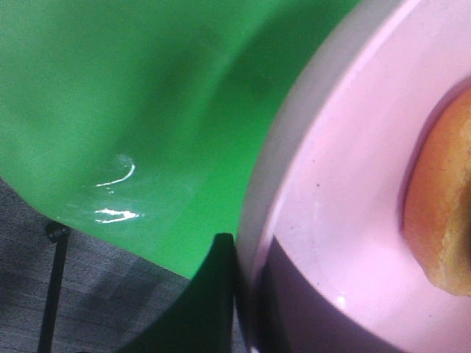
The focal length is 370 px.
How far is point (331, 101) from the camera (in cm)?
8.0
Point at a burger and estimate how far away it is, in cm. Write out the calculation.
Location: (445, 213)
Edge pixels: (437, 120), (437, 286)
Span in pixels = 286 - 120 = 166 px
Actual span ~ 6.9 cm
Distance = focal length * actual span / span in pixels = 370 * 6.9 / 166 = 15.4 cm
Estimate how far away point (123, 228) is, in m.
0.199
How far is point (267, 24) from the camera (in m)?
0.191
